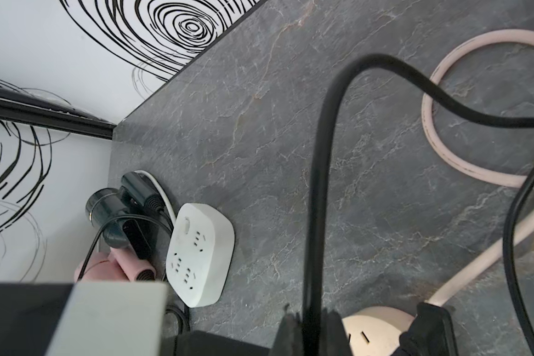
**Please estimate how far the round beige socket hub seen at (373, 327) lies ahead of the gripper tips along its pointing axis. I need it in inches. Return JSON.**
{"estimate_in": 2.8}

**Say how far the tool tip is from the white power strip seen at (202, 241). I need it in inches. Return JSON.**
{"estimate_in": 11.3}

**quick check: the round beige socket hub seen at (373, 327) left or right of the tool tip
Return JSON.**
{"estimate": "right"}

